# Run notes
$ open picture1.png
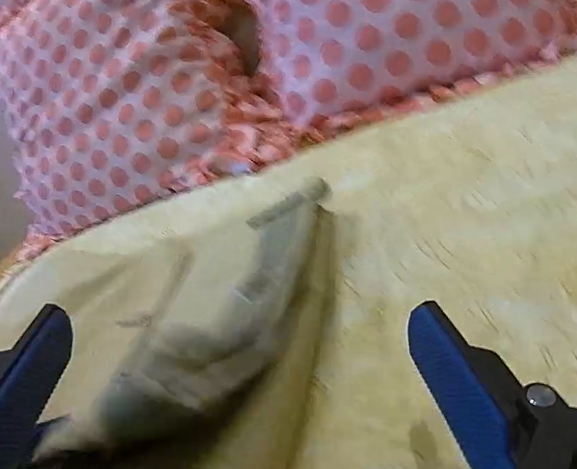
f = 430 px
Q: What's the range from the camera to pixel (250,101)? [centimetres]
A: Around 53.0 cm.
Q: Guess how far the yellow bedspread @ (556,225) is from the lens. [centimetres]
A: Around 18.1 cm.
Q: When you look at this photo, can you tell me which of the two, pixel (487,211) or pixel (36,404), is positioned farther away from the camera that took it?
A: Pixel (487,211).
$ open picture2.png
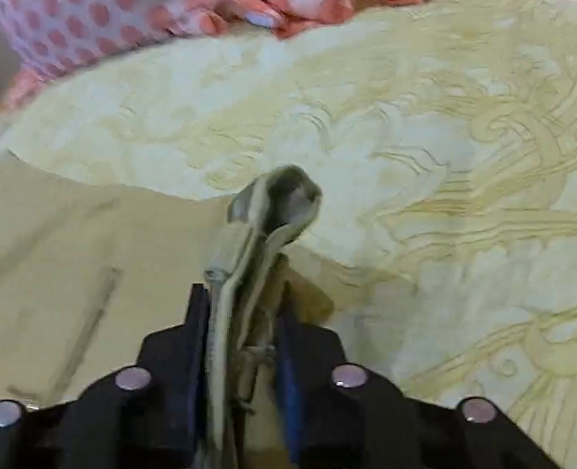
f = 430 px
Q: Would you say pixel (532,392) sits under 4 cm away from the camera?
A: No.
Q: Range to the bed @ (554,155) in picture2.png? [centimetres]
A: Around 12.8 cm.
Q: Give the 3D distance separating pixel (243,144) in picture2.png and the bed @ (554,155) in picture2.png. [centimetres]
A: Around 13.9 cm.
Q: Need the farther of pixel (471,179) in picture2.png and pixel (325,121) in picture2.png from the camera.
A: Pixel (325,121) in picture2.png.
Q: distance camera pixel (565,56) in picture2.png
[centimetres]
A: Around 14.7 cm.
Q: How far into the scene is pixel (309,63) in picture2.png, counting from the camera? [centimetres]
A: Around 21.9 cm.
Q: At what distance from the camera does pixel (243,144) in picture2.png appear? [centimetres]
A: Around 20.2 cm.
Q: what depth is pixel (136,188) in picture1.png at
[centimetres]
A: Around 54.2 cm.
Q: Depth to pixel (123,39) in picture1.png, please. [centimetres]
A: Around 49.6 cm.
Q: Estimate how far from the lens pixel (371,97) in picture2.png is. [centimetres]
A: Around 18.3 cm.
